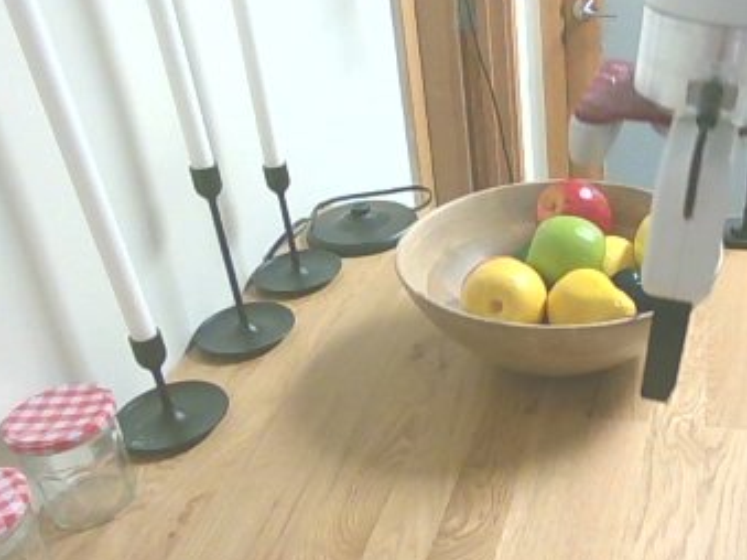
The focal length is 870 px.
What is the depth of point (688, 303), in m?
0.476
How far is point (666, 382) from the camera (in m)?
0.519
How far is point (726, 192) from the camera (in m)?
0.406
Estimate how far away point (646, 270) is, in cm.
42.9
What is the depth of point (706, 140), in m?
0.405
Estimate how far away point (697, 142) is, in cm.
39.1
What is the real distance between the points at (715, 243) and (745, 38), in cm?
10.1
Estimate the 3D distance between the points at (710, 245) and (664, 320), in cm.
8.4
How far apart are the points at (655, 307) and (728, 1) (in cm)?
16.5
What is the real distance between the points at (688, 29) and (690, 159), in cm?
7.6
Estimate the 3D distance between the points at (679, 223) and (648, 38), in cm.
10.5
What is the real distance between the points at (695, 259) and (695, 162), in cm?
5.1
